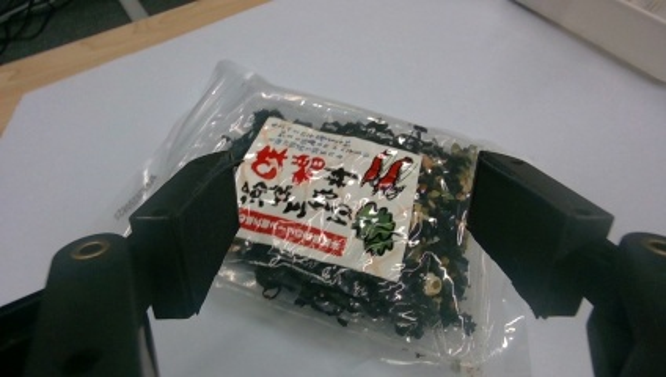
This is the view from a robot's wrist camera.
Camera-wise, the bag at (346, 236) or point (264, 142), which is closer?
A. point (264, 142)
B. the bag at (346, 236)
B.
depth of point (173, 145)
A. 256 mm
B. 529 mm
A.
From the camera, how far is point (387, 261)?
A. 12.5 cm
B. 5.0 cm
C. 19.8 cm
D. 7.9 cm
C.
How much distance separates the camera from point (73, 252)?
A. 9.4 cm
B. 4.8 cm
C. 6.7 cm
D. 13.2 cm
C.
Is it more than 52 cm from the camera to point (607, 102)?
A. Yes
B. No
B.
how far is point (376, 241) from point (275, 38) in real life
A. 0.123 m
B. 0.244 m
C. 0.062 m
B.
